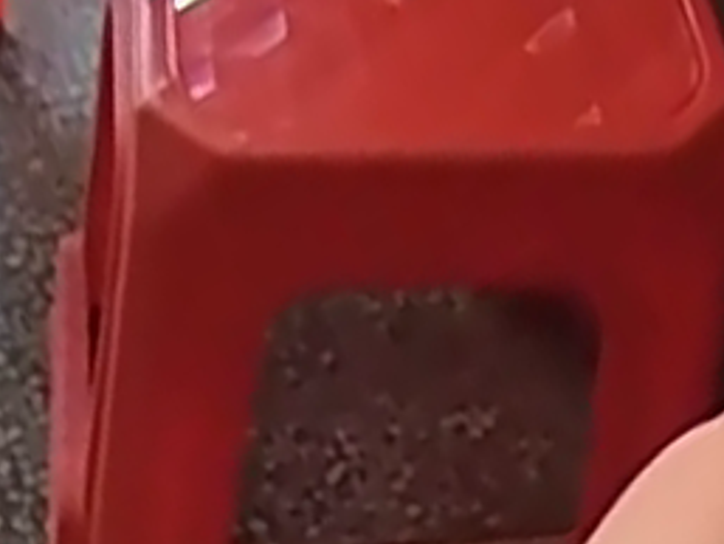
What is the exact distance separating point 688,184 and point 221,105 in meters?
0.219

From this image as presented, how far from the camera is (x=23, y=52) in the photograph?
1.537 meters

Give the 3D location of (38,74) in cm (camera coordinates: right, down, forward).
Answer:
(-26.6, -16.2, 152.1)

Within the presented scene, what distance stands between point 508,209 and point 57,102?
0.746m

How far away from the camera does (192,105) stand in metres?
0.839

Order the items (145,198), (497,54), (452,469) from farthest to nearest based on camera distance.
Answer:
(452,469) → (497,54) → (145,198)

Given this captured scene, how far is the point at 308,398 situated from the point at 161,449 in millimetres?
430

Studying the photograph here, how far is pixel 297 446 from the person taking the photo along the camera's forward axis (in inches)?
49.94

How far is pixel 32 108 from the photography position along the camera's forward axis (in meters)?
1.494

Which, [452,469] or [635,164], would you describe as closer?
[635,164]

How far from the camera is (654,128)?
33.97 inches

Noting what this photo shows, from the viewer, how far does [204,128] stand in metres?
0.824

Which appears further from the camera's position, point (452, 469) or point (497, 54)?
point (452, 469)

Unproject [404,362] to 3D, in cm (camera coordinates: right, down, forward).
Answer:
(3.1, 6.8, 139.7)

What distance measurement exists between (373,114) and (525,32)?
3.96 inches

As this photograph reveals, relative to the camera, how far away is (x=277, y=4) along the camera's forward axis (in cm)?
90.1

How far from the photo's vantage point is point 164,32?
2.892 feet

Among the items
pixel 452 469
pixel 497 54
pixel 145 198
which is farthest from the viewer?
pixel 452 469

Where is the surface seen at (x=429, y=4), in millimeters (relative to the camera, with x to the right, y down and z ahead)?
(33, -132, 930)

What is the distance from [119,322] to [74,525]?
22.2 centimetres

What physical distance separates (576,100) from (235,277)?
179 mm

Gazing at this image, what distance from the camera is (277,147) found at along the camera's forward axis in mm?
836
